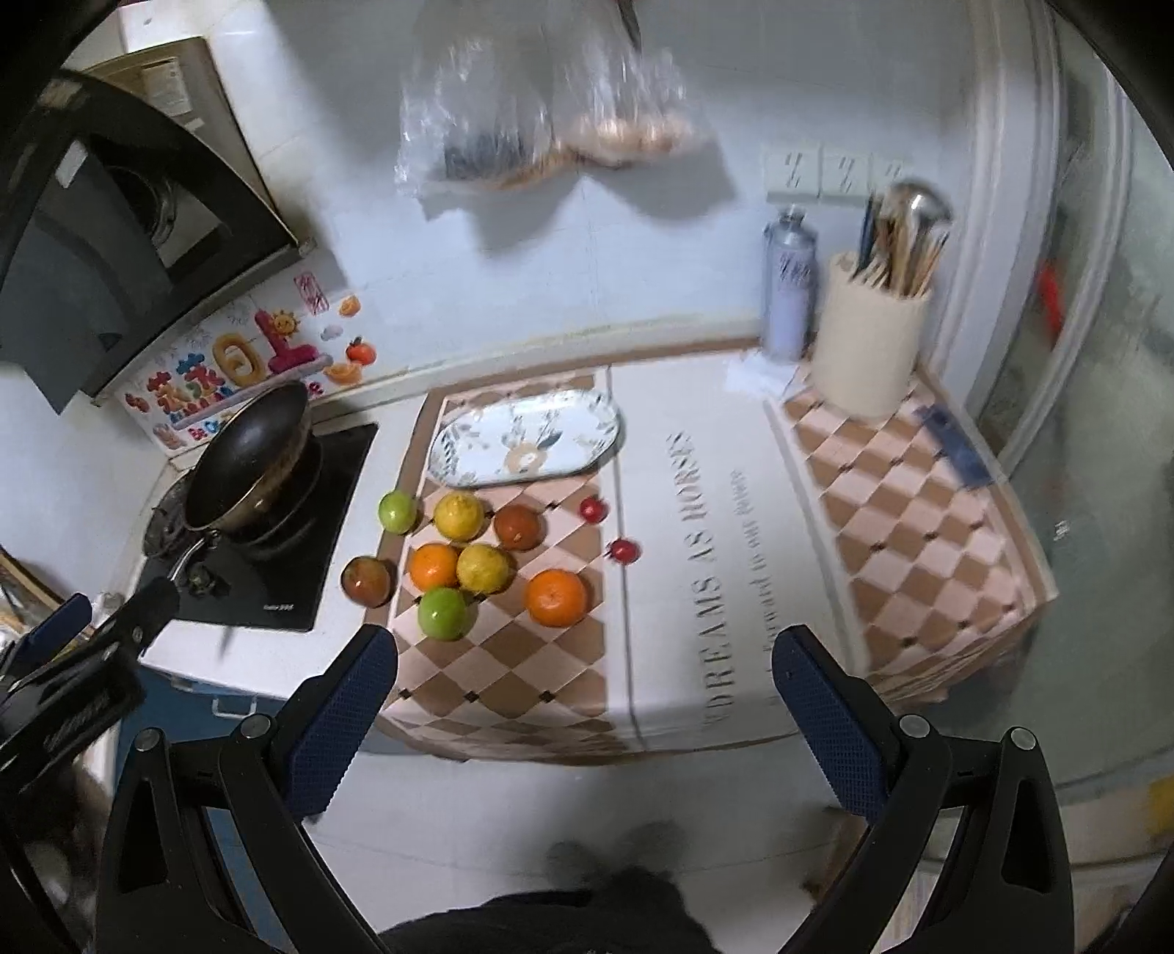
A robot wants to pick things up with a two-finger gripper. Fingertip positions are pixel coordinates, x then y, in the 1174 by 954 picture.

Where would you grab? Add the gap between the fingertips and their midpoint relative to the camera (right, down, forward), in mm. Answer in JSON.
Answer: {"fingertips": [[569, 523], [619, 503]], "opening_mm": 64, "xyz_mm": [13, 18, 547]}

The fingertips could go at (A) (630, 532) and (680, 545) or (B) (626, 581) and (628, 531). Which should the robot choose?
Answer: B

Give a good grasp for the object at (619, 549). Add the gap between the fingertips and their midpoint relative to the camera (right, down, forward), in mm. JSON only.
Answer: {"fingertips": [[600, 546], [649, 561]], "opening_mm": 61, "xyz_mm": [46, 62, 506]}

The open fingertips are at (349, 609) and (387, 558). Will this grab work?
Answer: Yes

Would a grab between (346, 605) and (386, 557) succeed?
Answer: Yes

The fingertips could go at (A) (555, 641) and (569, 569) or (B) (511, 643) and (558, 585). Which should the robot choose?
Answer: A

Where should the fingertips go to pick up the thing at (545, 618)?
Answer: [[524, 624], [591, 583]]

